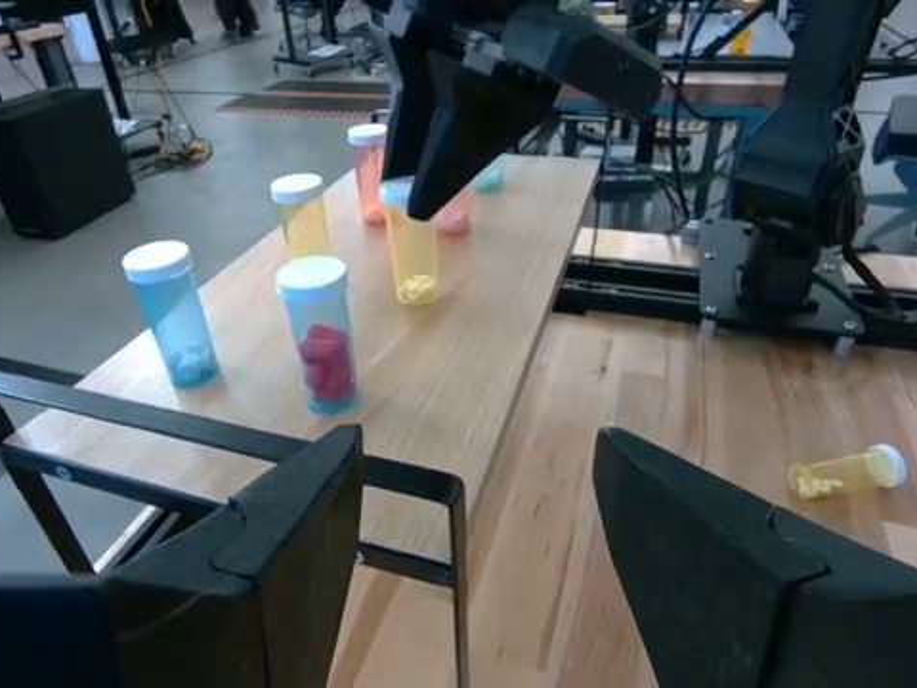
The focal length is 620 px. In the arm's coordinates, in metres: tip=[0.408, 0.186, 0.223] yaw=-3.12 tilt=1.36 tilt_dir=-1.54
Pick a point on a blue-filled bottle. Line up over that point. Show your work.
Blue-filled bottle: pixel (172, 314)
Going straight down, the gripper lands: below the image
Offset right in the image ≈ -0.123 m
Offset up in the image ≈ 0.142 m
Image right, in the arm's axes = (cos(yaw), sin(yaw)) = (cos(-3.12), sin(-3.12)) = (-1.000, -0.022)
Image up, in the arm's axes = (-sin(yaw), cos(yaw)) = (0.022, -1.000)
Move = offset right · image right + offset up · image up = -0.123 · (-1.000, -0.022) + 0.142 · (0.022, -1.000) = (0.126, -0.139) m
New position = tip + move = (0.408, 0.186) + (0.126, -0.139) = (0.534, 0.047) m
Length of the move = √(0.126² + (-0.139)²) = 0.188 m
Lined up before moving (within 0.02 m)? 0.188 ≥ 0.02, so no
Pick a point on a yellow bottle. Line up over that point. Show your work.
Yellow bottle: pixel (413, 258)
Going straight down, the gripper lands: below the image
Offset right in the image ≈ -0.025 m
Offset up in the image ≈ 0.203 m
Image right, in the arm's axes = (cos(yaw), sin(yaw)) = (cos(-3.12), sin(-3.12)) = (-1.000, -0.022)
Image up, in the arm's axes = (-sin(yaw), cos(yaw)) = (0.022, -1.000)
Move = offset right · image right + offset up · image up = -0.025 · (-1.000, -0.022) + 0.203 · (0.022, -1.000) = (0.029, -0.202) m
New position = tip + move = (0.408, 0.186) + (0.029, -0.202) = (0.437, -0.016) m
Length of the move = √(0.029² + (-0.202)²) = 0.204 m
Lined up before moving (within 0.02 m)? 0.204 ≥ 0.02, so no
